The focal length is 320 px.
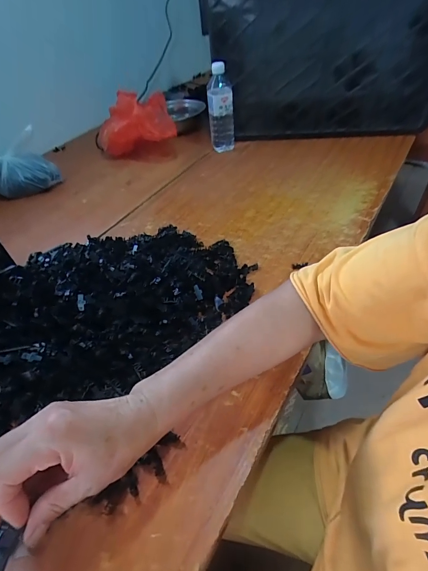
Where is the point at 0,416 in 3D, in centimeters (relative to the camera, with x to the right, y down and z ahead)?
(-27.4, 16.9, 40.8)

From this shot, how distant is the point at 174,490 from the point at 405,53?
1140 mm

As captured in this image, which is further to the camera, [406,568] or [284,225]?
[284,225]

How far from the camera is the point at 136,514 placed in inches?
13.32

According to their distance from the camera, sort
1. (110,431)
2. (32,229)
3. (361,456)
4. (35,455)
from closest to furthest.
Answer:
(35,455) → (110,431) → (361,456) → (32,229)

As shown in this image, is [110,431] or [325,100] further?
[325,100]

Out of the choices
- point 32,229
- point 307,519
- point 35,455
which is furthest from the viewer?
point 32,229

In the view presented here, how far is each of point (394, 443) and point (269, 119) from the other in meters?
0.986

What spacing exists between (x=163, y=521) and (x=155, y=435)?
0.137 metres

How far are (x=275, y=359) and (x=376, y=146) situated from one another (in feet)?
2.892

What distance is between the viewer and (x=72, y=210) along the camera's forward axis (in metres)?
0.820

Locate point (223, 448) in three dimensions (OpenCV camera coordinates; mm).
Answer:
(11, 196, 379)

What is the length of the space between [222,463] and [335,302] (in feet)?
0.745

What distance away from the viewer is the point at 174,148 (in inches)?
36.90

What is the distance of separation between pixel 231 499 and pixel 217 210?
59.5cm

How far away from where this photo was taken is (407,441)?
26.0cm

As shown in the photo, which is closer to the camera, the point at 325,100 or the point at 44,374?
the point at 44,374

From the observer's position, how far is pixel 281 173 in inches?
33.28

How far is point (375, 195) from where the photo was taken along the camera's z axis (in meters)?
0.753

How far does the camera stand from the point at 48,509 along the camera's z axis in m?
0.232

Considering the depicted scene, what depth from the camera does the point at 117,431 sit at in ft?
0.812

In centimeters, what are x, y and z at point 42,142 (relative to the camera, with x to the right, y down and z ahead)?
(-68.8, -57.1, 130.8)

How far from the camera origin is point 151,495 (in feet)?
1.147
